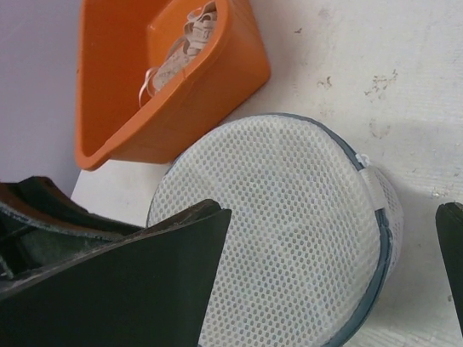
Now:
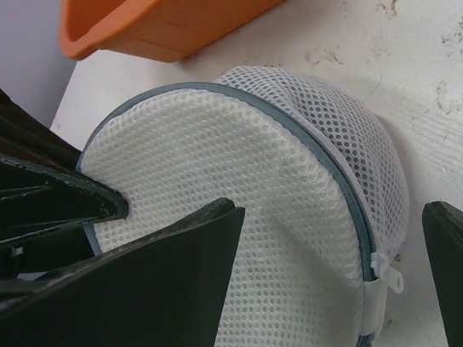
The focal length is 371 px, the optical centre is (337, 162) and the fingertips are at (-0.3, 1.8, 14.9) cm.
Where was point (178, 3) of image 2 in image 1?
[174, 108]
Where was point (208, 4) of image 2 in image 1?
[195, 108]
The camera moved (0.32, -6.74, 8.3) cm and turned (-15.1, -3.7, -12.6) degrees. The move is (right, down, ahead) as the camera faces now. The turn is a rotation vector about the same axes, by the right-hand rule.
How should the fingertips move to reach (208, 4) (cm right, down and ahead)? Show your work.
Match in image 1: (195, 108)
Lens distortion: small
Corrected for the turn = (195, 108) rotated by (15.1, 3.7, 12.6) degrees = (238, -25)
Shift in x = 238 - 208 = 30 px
Pixels from centre = 238 - 337 = -99 px
Depth = (focal length * move right - pixels from centre * move ahead) / shift = (371 * 0.32 - (-99) * 8.3) / 30 = (118.72 - (-821.7)) / 30 = 940.42 / 30 = 31.3 cm
Right of the camera ~ -11.0 cm
Down from the camera ~ -13.5 cm
From the fingertips = (right, down, depth) - fingertips = (-11.0, -13.5, 31.3) - (-0.3, 1.8, 14.9) = (-10.7, -15.3, 16.4) cm
Between the fingers? no
